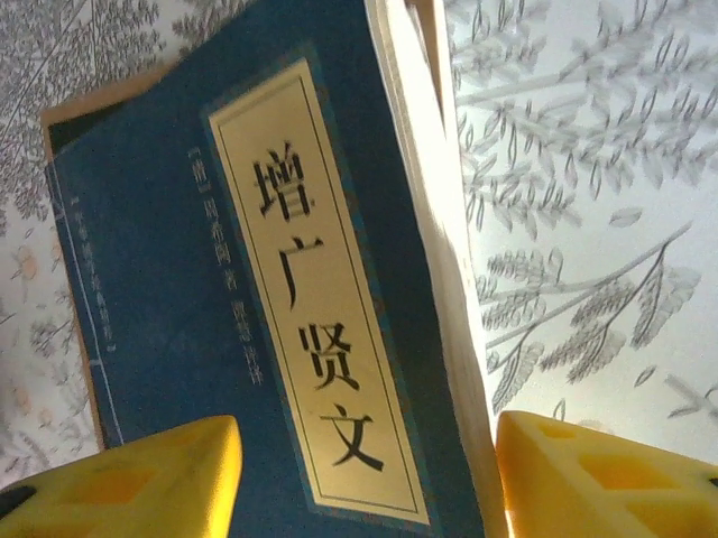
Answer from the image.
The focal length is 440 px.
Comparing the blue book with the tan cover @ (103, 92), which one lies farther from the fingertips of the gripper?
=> tan cover
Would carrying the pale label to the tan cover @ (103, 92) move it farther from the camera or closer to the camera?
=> farther
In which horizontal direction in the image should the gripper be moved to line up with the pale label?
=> left
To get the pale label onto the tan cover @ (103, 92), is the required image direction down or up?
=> up
